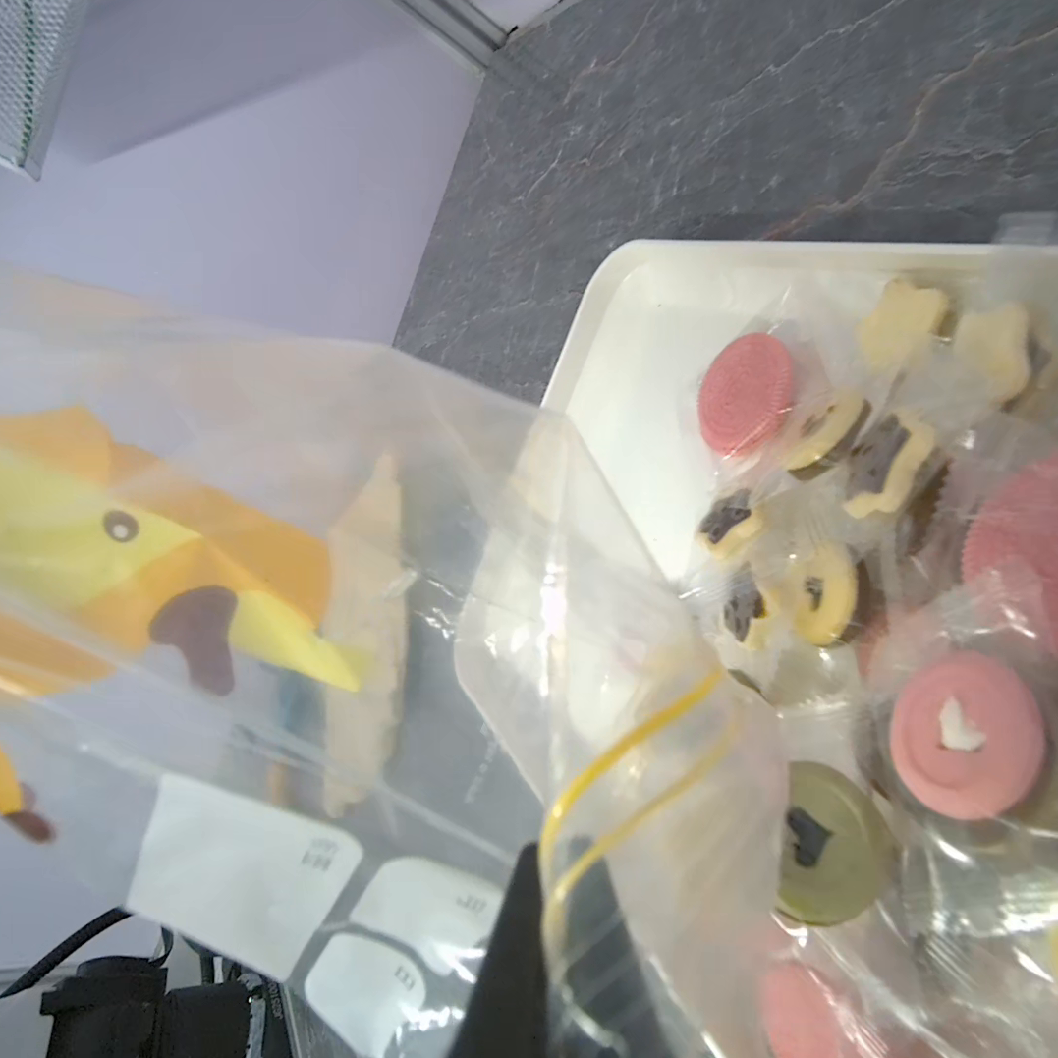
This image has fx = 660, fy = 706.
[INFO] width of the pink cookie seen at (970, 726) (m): 0.030
